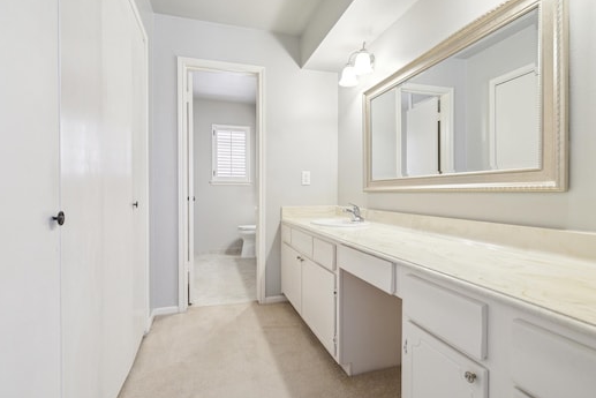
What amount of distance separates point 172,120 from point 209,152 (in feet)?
7.60

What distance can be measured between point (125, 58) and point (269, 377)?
1.88m

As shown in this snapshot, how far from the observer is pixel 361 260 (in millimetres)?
1240

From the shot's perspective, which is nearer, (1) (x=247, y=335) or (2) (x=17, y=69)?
(2) (x=17, y=69)

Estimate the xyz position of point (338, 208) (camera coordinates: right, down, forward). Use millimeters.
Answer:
(379, 86, 2686)

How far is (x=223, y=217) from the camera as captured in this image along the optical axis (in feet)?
15.5

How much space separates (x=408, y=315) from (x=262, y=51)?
2468mm

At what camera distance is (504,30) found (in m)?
1.15

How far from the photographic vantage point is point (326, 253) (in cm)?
161

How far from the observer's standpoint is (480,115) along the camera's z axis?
128cm

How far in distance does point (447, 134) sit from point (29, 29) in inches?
64.9

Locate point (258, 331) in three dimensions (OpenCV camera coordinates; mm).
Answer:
(-283, 962, 2109)

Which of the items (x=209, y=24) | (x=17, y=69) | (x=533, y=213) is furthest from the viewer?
(x=209, y=24)

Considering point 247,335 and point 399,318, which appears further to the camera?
point 247,335

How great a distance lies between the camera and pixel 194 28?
243cm

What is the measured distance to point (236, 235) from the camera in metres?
4.83

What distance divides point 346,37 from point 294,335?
2.17 m

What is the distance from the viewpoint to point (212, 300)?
8.94 feet

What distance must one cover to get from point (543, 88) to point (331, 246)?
1.09 meters

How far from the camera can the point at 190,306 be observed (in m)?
2.57

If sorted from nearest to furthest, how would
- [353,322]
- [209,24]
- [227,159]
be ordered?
[353,322]
[209,24]
[227,159]

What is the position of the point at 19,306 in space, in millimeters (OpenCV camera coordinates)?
(-671, 258, 704)

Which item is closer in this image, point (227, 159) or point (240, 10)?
point (240, 10)
